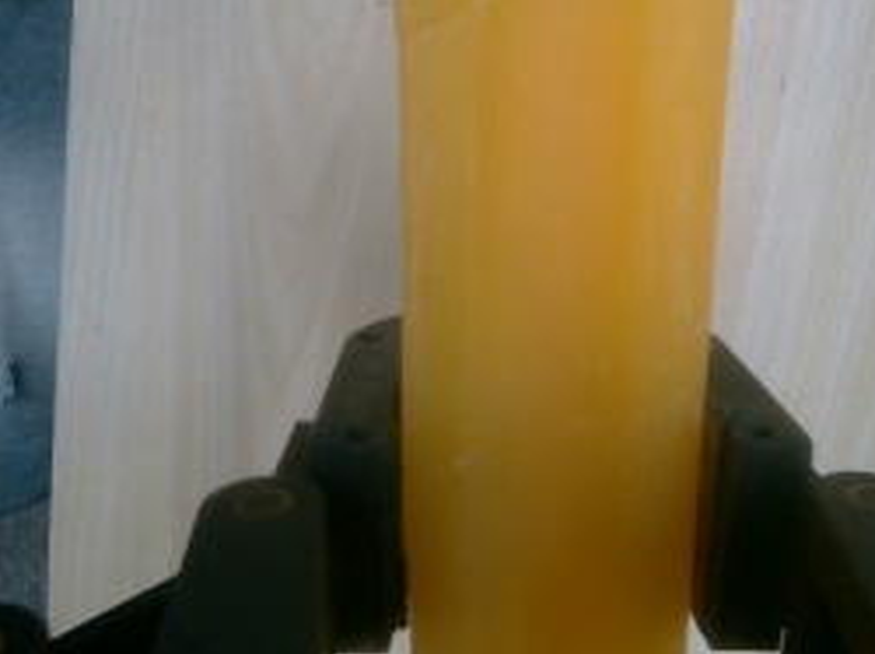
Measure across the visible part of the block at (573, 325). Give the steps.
Real span ≈ 2.9 cm
Edge pixels: (404, 325), (708, 325)
Span in pixels = 708 - 404 = 304 px
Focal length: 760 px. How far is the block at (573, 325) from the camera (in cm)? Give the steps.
Distance = focal length · real span / span in pixels = 760 · 2.9 / 304 = 7.2 cm
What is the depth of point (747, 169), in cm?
21.0
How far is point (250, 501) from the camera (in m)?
0.069
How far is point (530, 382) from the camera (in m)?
0.068
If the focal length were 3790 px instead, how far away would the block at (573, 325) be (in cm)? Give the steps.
Distance = focal length · real span / span in pixels = 3790 · 2.9 / 304 = 36.2 cm
